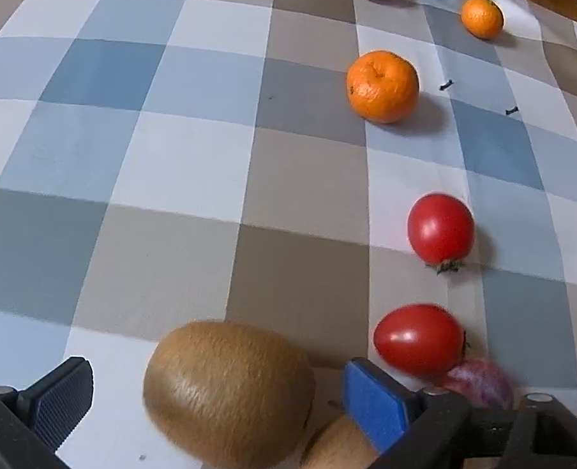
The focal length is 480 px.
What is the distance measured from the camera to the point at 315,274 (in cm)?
21.5

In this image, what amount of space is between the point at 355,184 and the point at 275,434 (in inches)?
5.59

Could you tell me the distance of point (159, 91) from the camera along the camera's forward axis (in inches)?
10.13

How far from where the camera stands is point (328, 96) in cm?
28.0

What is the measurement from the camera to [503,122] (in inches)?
11.98

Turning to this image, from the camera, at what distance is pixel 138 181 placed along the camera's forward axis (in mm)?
223

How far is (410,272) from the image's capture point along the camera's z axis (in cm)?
22.6

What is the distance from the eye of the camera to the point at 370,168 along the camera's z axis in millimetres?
254

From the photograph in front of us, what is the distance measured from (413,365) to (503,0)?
0.38 m

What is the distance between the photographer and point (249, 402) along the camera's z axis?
14.1cm

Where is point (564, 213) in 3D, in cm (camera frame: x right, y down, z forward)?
(18.0, -1.5, 27.2)

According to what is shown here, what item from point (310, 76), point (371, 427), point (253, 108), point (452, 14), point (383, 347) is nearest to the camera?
point (371, 427)

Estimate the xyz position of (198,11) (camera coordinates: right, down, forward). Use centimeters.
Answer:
(-5.9, -15.8, 30.6)

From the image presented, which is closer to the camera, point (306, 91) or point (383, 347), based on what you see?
point (383, 347)

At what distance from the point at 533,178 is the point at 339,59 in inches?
5.87

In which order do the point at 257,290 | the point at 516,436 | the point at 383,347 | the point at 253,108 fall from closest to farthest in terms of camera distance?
the point at 516,436, the point at 383,347, the point at 257,290, the point at 253,108

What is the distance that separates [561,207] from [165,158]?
245 mm

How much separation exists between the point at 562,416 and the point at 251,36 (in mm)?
286

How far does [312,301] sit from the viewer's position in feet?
0.68

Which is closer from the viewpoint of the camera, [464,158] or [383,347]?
[383,347]

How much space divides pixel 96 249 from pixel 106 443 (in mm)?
86

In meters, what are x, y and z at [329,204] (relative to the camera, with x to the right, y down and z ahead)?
(0.021, -0.015, 0.237)

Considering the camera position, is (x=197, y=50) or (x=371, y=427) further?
(x=197, y=50)
